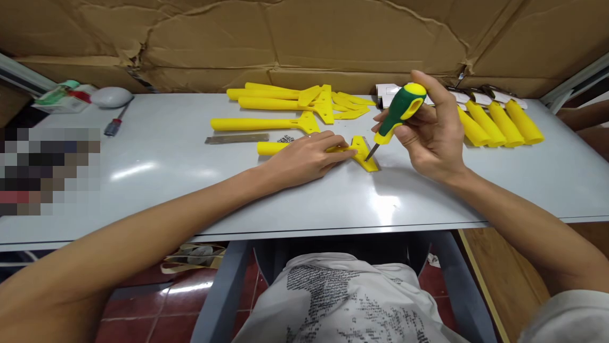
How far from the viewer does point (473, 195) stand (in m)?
0.171

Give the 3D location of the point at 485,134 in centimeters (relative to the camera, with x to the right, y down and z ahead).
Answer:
(32.3, -9.0, 24.1)

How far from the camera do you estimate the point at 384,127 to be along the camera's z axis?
18.6 cm

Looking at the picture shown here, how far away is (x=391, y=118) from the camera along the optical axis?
0.551 ft

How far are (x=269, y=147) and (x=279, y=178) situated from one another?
0.075 m

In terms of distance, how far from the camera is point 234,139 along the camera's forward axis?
35.2cm

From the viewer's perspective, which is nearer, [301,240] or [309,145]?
[309,145]

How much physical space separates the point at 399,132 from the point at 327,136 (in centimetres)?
10.4

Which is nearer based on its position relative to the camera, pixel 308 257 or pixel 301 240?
pixel 308 257

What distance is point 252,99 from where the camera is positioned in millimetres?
364

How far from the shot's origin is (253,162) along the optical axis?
32.2 centimetres

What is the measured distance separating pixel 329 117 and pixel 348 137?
0.071 meters

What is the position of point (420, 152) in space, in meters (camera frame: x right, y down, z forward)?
(0.124, -0.028, 0.162)

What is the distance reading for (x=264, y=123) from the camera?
344mm

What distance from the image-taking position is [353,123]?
0.332 m

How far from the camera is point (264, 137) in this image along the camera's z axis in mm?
341

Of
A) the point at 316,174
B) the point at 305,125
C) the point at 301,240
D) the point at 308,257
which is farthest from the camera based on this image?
the point at 301,240

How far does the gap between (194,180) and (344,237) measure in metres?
0.381

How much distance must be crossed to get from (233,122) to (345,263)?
44.3cm

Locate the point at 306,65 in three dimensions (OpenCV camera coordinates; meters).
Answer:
(0.005, -0.289, 0.361)

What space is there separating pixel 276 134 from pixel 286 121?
0.037 m

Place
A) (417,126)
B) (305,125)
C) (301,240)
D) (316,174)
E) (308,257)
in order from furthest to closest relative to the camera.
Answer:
1. (301,240)
2. (308,257)
3. (305,125)
4. (316,174)
5. (417,126)
